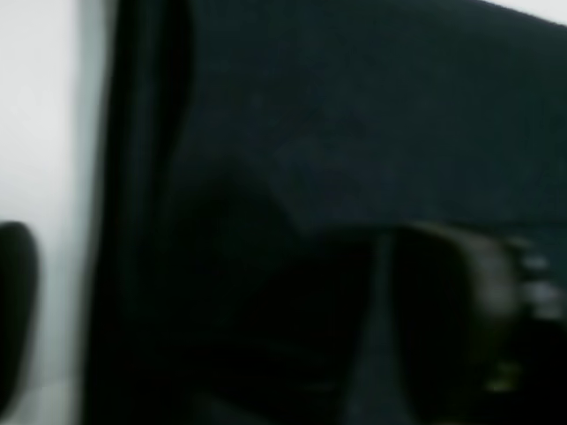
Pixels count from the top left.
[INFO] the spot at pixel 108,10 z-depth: 118 millimetres
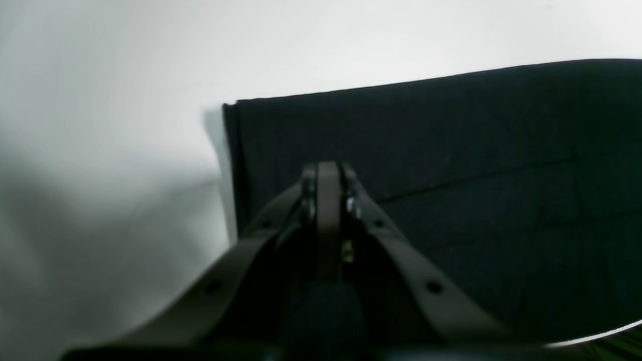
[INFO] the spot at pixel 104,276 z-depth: 203 millimetres
